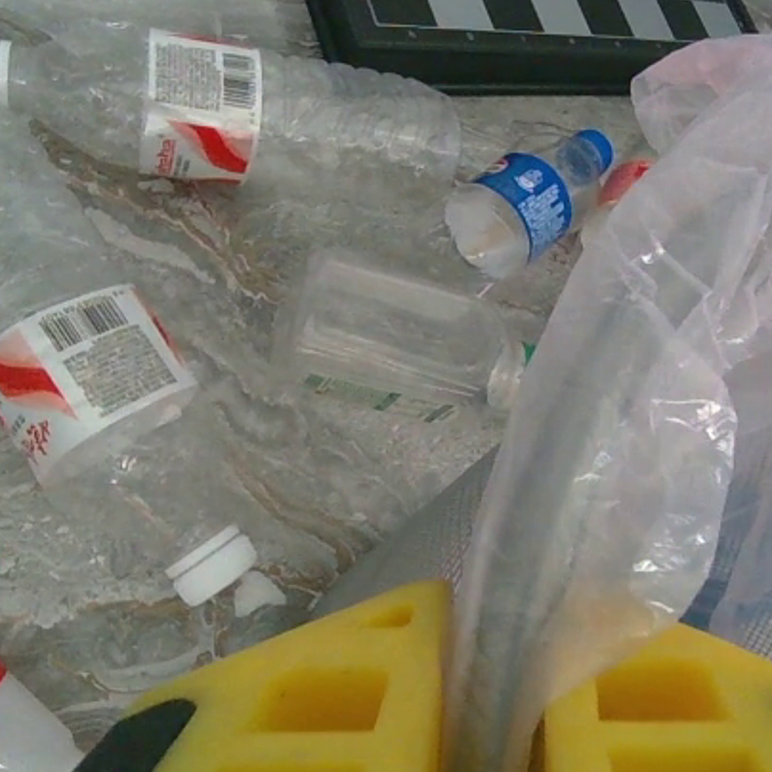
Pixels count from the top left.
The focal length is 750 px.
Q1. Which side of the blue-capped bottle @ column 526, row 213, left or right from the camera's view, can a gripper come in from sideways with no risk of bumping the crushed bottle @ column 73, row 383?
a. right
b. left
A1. a

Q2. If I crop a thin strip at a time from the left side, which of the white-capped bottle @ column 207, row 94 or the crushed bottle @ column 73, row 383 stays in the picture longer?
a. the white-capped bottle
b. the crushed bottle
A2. a

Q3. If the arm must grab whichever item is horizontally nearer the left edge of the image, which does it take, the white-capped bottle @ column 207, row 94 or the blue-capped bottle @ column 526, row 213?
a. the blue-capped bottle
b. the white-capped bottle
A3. b

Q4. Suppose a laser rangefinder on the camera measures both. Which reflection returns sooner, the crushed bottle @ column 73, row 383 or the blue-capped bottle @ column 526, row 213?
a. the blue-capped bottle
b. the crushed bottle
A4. b

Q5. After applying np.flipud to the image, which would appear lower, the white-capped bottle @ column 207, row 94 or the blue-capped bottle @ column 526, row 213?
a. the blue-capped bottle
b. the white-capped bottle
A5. b

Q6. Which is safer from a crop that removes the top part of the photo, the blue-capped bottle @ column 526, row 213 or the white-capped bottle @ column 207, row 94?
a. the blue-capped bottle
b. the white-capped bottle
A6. a

